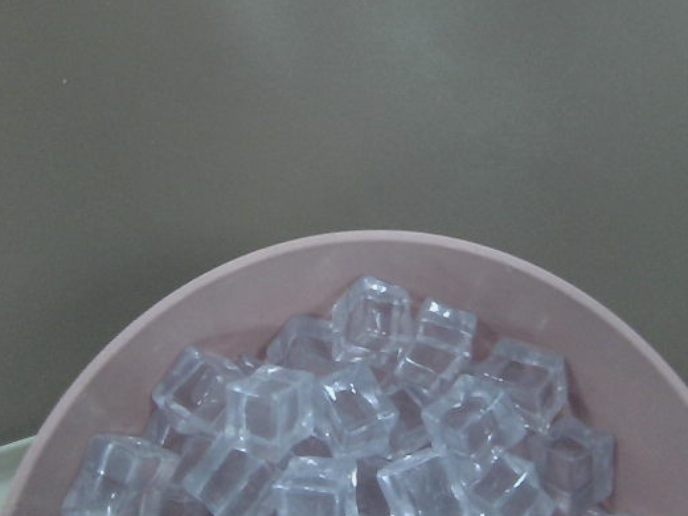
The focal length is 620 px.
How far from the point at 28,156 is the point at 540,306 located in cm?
25.4

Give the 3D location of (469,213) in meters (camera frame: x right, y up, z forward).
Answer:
(0.061, 0.022, 0.298)

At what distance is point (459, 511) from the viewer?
19.2 cm

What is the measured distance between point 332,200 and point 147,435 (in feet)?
0.47

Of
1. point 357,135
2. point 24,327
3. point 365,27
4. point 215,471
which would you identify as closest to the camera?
point 215,471

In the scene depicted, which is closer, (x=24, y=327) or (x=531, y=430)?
(x=531, y=430)

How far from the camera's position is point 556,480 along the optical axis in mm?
199

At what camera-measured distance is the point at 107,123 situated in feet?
1.03

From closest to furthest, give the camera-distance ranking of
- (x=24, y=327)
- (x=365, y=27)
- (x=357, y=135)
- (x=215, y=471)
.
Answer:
(x=215, y=471)
(x=24, y=327)
(x=357, y=135)
(x=365, y=27)

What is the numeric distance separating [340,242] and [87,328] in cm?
14.9

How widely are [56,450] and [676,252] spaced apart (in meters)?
0.27

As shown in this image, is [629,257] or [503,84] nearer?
[629,257]

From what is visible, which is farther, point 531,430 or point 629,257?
point 629,257

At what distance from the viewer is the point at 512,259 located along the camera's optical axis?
0.18 metres

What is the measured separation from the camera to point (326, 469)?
194 mm

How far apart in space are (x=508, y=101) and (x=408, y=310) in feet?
0.55

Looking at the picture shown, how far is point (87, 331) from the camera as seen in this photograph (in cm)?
27.8

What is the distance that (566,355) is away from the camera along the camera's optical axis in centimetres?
20.1

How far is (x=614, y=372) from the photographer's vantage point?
18.8 cm

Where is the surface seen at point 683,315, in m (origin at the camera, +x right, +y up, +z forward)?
(0.158, -0.027, 0.282)

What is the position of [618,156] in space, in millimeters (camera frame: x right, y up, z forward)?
(141, 52, 310)

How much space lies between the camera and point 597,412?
0.667ft

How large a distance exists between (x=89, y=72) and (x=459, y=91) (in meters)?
0.19
